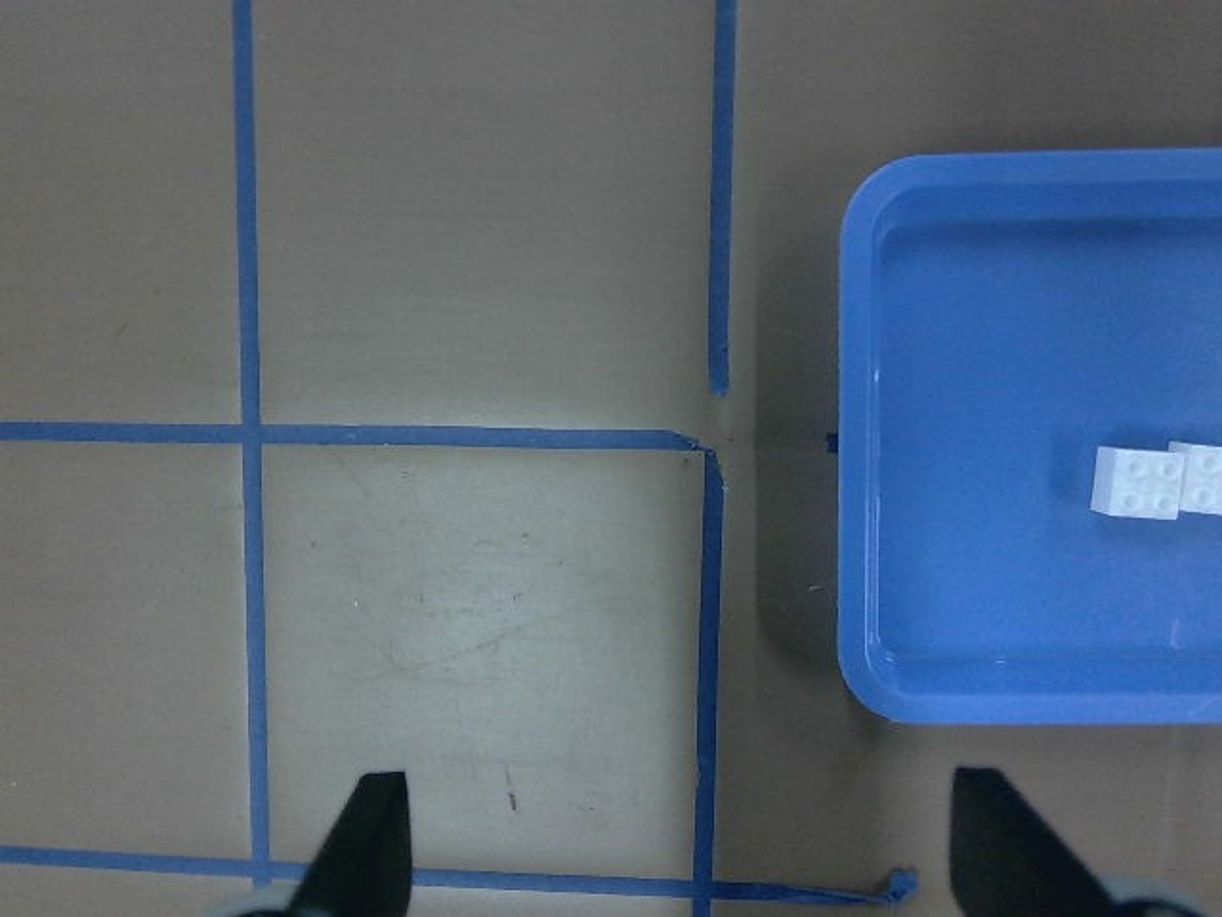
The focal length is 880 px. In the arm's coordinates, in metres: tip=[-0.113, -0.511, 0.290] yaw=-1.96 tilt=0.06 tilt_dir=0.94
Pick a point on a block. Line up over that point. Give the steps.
Block: pixel (1138, 482)
Going straight down, the gripper lands at: (674, 521)
Gap right in the picture ≈ 0.220 m
Gap up in the picture ≈ 0.023 m
Picture right, in the arm's axes = (cos(yaw), sin(yaw)) = (cos(-1.96), sin(-1.96)) = (-0.379, -0.925)
Picture up, in the arm's axes = (-sin(yaw), cos(yaw)) = (0.925, -0.379)
Move = gap right × picture right + gap up × picture up = 0.220 × (-0.379, -0.925) + 0.023 × (0.925, -0.379) = (-0.062, -0.212) m
New position = tip + move = (-0.113, -0.511) + (-0.062, -0.212) = (-0.175, -0.723) m
Length of the move = √((-0.062)² + (-0.212)²) = 0.221 m
Lined up before the move (within 0.02 m)? 0.221 ≥ 0.02, so no
